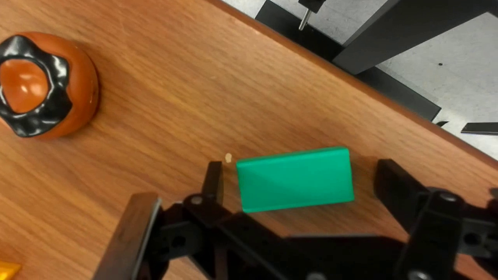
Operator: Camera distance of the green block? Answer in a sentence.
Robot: I'd estimate 15.2 centimetres.
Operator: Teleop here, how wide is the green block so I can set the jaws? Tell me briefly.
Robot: Roughly 2.9 centimetres.
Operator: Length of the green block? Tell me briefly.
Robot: Looks like 5.9 centimetres.
